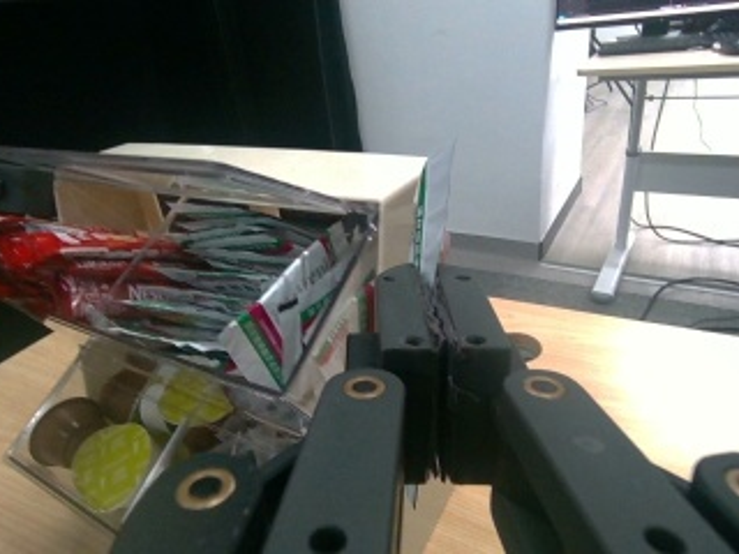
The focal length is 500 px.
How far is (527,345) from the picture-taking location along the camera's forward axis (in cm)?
51.2

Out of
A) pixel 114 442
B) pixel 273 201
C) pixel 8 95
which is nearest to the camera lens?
pixel 273 201

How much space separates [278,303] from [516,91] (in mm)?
1692

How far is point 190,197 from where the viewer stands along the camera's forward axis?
284 mm

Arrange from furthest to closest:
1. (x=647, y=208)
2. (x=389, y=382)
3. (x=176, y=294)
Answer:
(x=647, y=208) → (x=176, y=294) → (x=389, y=382)

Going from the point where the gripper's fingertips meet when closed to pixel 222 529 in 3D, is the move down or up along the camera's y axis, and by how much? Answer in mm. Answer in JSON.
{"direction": "down", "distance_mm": 18}

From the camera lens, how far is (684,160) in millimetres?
1636

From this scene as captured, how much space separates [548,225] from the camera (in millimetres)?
1982

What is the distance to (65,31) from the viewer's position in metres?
1.29

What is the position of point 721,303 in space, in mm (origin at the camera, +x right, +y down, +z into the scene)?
(1136, 86, 1583)

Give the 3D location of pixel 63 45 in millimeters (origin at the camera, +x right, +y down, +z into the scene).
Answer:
(-779, -592, 1285)

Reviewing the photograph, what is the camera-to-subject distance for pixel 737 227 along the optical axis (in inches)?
77.04

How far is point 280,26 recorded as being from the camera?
1680mm

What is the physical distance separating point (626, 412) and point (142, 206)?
1.431 feet

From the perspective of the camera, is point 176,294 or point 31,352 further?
point 31,352

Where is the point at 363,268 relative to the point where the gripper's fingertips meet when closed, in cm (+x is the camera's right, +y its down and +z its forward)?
(-1.4, -1.0, 10.6)

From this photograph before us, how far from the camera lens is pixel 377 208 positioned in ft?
0.71

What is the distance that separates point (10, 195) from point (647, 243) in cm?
211.7

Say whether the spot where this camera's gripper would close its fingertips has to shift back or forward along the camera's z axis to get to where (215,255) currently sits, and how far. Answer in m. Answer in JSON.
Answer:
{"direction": "forward", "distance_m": 0.165}

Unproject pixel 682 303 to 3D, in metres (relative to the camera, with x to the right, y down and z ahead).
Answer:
(1.023, 0.087, 1.609)

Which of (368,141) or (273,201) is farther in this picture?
(368,141)

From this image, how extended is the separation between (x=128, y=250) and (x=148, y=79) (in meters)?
1.46

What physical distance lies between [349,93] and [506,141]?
60.3cm

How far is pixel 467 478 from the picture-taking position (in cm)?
7.9

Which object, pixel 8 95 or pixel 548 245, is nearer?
pixel 8 95

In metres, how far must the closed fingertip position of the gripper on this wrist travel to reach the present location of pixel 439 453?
0.04

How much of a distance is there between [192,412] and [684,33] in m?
1.81
